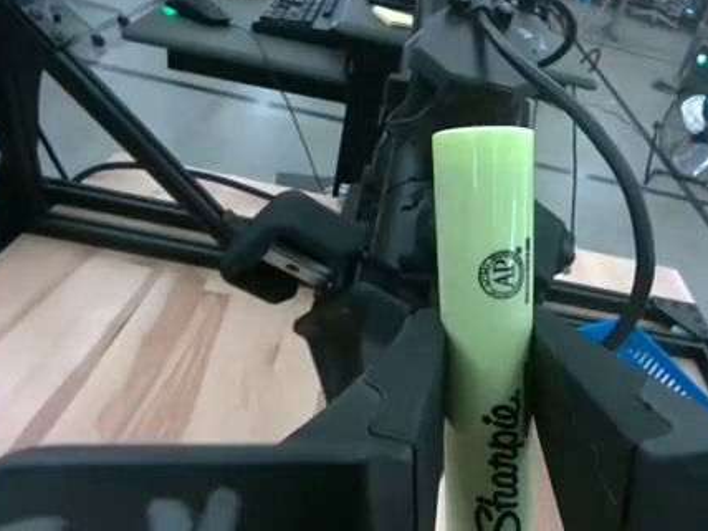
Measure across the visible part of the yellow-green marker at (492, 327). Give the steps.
Physical size ≈ 1.5 cm
Edges: (446, 329), (532, 327)
Size in pixels = sqrt((532 - 446)^2 + (329 - 327)^2) = 86 px
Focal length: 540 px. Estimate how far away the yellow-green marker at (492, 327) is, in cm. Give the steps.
Depth = focal length * physical size / size in pixels = 540 * 1.5 / 86 = 9.4 cm
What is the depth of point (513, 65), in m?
0.261
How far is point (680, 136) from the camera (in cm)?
331.2
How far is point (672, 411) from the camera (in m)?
0.064
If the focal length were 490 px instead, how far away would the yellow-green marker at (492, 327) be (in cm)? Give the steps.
Depth = focal length * physical size / size in pixels = 490 * 1.5 / 86 = 8.5 cm
